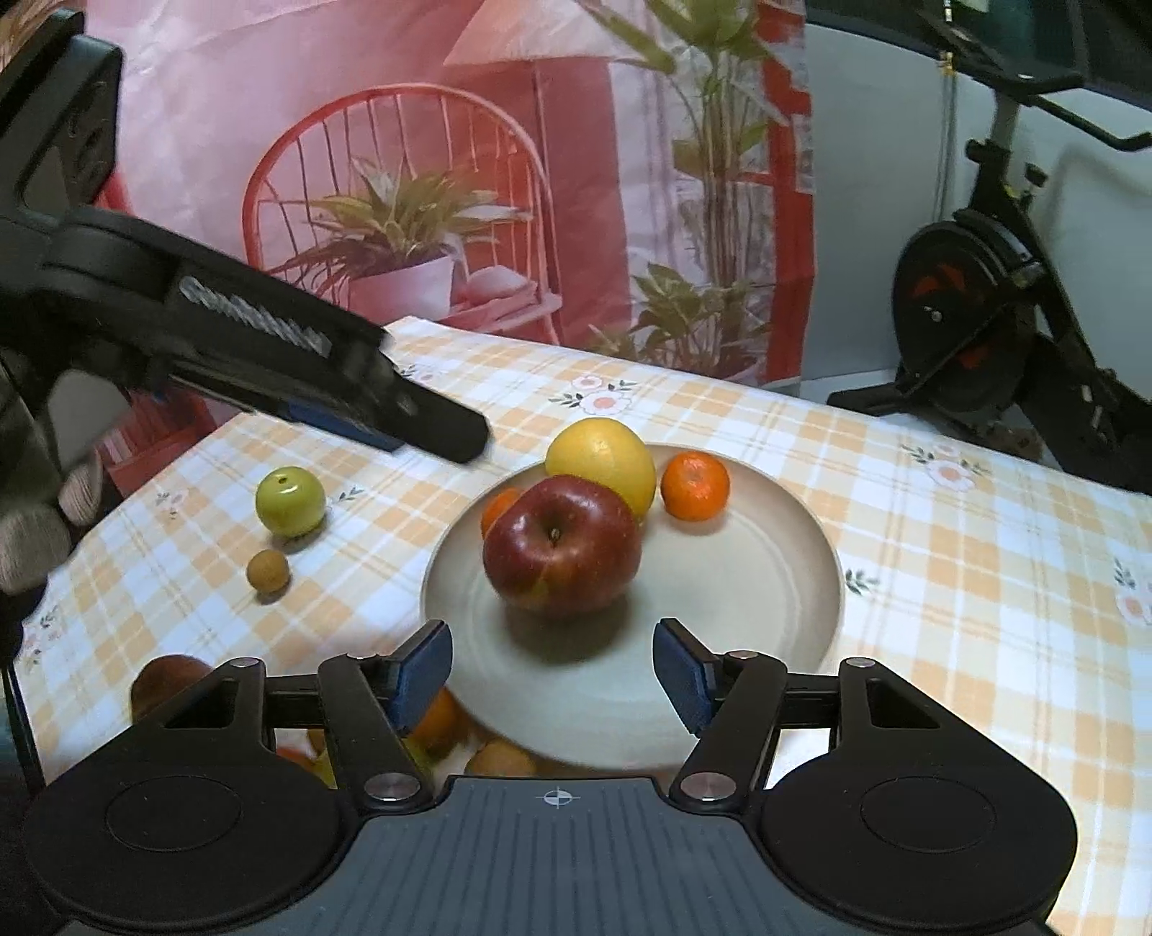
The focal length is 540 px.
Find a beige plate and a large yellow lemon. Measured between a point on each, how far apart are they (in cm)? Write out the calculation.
Beige plate: pixel (754, 577), depth ≈ 25.4 cm
Large yellow lemon: pixel (597, 450), depth ≈ 26.9 cm
Offset across the image ≈ 10.0 cm
Depth offset = 26.9 − 25.4 = 1.5 cm
Distance = √(offset across the image² + depth offset²) = √(10.0² + 1.5²) = 10.1 cm
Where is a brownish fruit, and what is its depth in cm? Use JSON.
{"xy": [165, 677], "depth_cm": 18.3}
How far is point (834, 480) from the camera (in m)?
0.310
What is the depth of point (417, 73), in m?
0.488
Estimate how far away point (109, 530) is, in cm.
37.7
